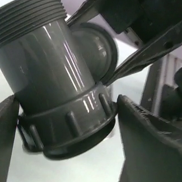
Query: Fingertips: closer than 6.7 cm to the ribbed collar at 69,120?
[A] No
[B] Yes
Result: [B]
